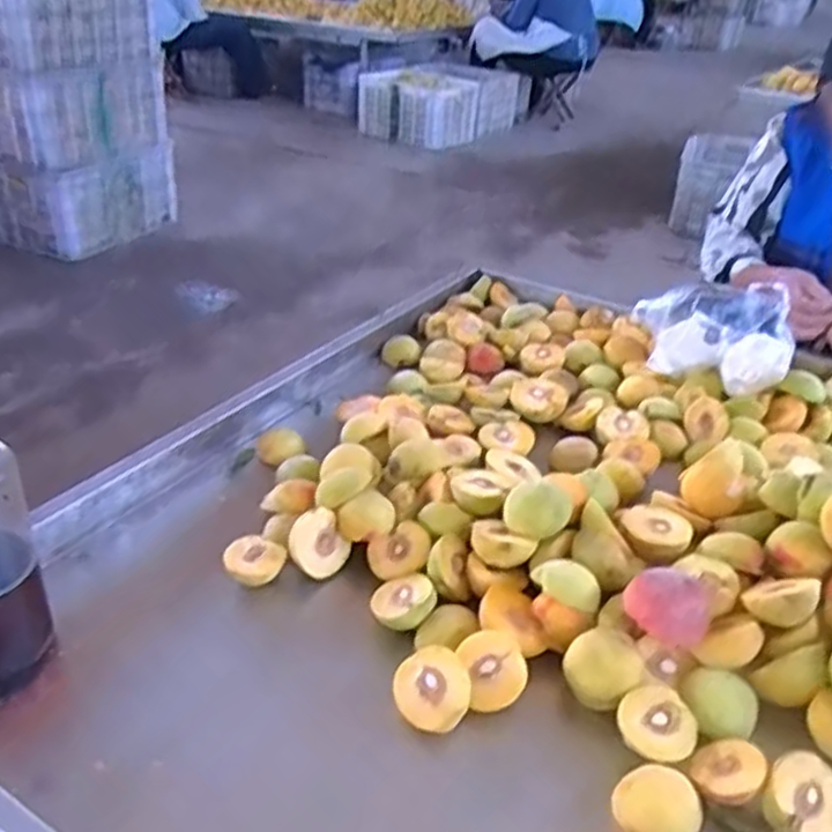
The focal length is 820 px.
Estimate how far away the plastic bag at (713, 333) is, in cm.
109.6
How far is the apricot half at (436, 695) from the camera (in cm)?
68.4
